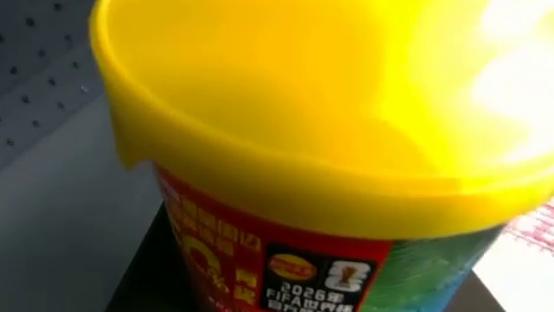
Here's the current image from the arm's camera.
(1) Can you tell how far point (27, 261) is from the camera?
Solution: 22.8 centimetres
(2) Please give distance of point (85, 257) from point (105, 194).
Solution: 4.9 centimetres
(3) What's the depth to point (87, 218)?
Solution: 25.3 centimetres
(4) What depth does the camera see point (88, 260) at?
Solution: 23.3 centimetres
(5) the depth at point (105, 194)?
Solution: 26.7 centimetres
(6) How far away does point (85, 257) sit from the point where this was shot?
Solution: 23.4 centimetres
